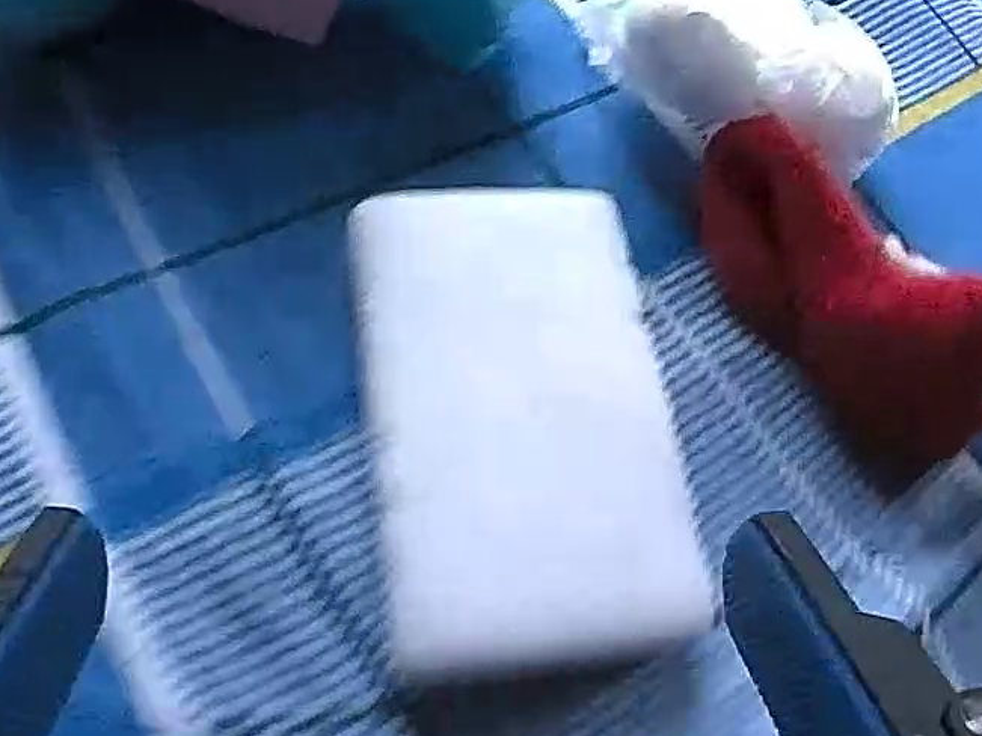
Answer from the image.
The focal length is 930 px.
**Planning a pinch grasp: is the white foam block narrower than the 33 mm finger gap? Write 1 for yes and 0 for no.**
0

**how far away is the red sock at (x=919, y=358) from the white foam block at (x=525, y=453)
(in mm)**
85 mm

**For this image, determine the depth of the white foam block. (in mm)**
162 mm

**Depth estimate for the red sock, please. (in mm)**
169 mm

